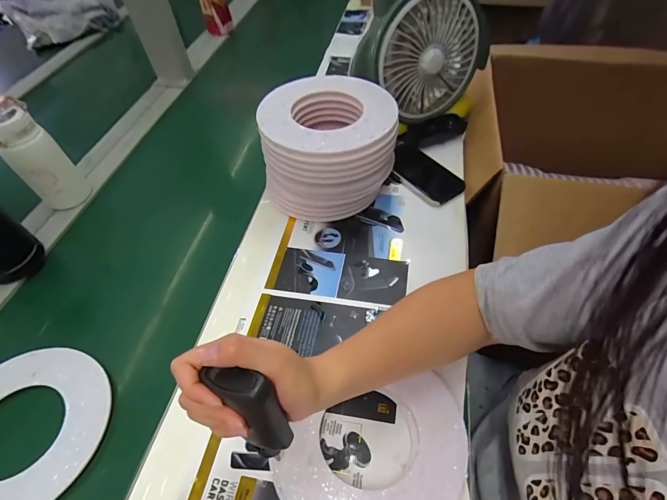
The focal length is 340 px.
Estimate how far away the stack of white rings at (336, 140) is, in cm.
53.3
